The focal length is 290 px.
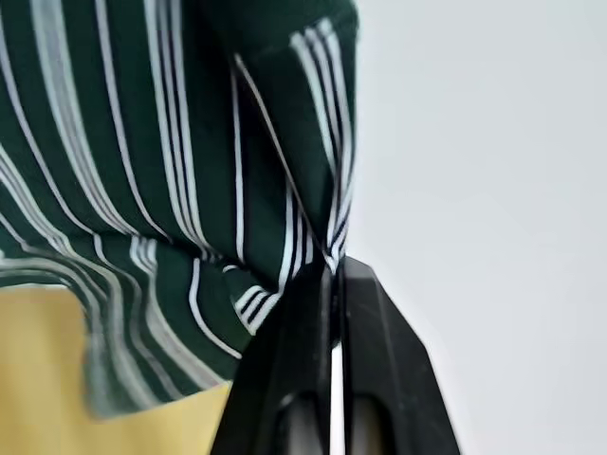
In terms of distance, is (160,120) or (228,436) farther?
(160,120)

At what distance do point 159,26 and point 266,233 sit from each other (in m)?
0.088

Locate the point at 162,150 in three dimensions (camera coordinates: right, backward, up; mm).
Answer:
(-61, -122, 39)

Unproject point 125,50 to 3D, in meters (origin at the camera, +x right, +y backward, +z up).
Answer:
(-0.072, -0.113, 0.076)

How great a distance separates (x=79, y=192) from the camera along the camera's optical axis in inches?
5.79

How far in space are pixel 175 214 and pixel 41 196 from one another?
8.3 centimetres

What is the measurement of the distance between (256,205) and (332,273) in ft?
0.142

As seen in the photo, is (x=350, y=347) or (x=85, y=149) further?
(x=85, y=149)

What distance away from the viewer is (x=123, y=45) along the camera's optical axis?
11.3cm

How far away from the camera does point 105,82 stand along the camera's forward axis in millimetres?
117

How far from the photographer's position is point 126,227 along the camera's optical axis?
0.519ft

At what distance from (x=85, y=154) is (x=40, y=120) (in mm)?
24

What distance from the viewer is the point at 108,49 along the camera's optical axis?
11.3 centimetres

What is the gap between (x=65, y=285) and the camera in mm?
199

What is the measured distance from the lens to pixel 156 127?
0.119 meters

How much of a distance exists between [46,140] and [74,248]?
0.236 ft

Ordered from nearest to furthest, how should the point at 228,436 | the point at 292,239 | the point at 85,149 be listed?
1. the point at 228,436
2. the point at 292,239
3. the point at 85,149

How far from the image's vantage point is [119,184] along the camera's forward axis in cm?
13.7

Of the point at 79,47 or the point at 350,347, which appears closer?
the point at 350,347

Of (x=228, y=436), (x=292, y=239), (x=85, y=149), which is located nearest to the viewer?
(x=228, y=436)

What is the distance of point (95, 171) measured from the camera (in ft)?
0.448

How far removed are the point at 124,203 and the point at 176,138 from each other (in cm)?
5.2

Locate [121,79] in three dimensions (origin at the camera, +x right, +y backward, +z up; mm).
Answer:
(-75, -116, 66)
